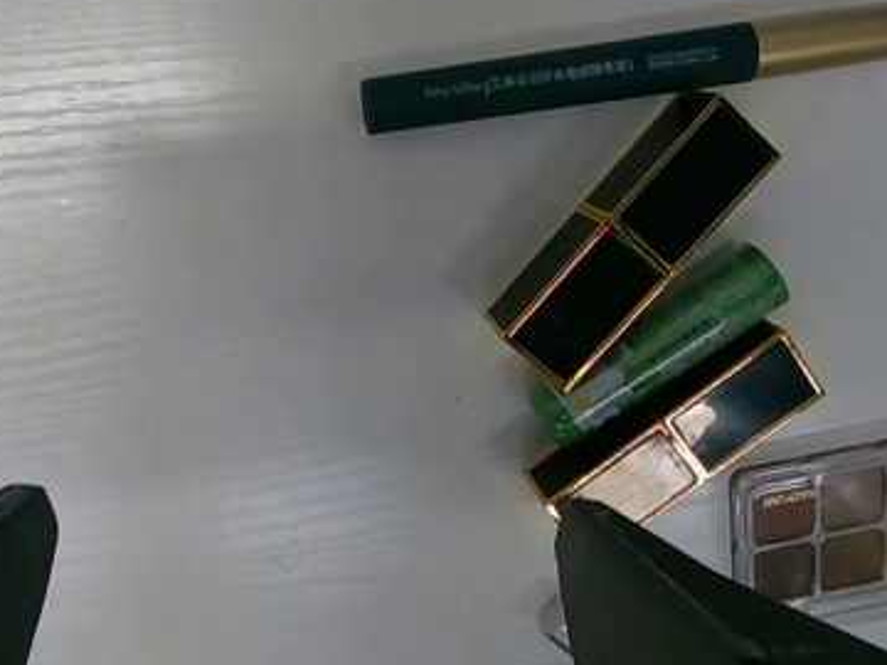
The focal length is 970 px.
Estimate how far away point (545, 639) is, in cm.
28.6
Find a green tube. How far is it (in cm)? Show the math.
Position in the image: (735, 286)
Edge pixels: (546, 422), (770, 262)
Span in pixels = sqrt((770 - 546)**2 + (422 - 262)**2) = 275 px
Actual span ~ 6.7 cm
Distance = focal length * actual span / span in pixels = 970 * 6.7 / 275 = 23.6 cm
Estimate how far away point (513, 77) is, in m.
0.223
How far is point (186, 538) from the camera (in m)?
0.267
